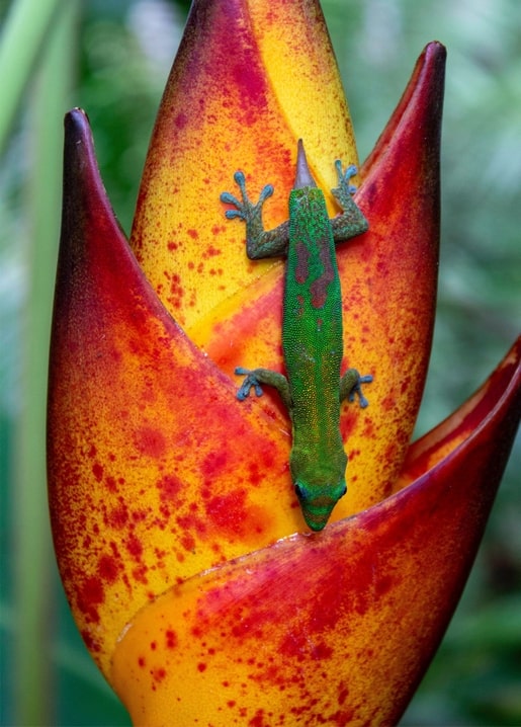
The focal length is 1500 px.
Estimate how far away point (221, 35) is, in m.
0.245
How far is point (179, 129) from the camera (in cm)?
24.5
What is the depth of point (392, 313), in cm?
24.6
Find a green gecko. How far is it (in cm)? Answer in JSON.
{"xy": [309, 331], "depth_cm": 29.9}
